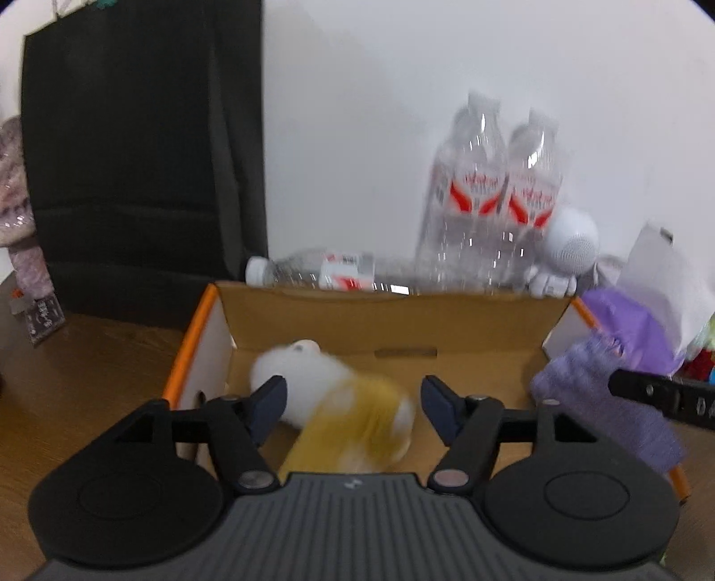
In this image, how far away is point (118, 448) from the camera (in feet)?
0.192

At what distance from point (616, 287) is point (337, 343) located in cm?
31.4

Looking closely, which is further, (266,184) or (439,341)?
(266,184)

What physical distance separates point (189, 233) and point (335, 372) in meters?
0.154

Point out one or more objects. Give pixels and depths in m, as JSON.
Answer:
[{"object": "wooden table", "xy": [90, 380], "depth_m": 0.226}, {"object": "black bag", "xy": [134, 148], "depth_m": 0.191}, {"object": "open cardboard box", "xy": [393, 322], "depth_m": 0.268}]

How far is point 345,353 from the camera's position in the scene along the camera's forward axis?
282 mm

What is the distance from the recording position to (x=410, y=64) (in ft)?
0.847

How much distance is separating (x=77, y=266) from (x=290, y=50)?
0.299 meters

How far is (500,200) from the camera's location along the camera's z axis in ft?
0.969

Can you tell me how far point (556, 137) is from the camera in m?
0.294

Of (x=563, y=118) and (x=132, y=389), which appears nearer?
(x=132, y=389)

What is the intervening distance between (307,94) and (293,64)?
36 mm

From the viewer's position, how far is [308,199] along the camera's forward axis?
13.76 inches

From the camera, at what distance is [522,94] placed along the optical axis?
26.8 cm

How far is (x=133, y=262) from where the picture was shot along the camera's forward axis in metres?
0.248

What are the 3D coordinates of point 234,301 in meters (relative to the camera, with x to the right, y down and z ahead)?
(-0.093, 0.000, 0.243)

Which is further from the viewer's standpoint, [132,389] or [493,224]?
[493,224]

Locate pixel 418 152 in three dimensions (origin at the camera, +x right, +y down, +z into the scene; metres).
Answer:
(0.064, -0.154, 0.317)
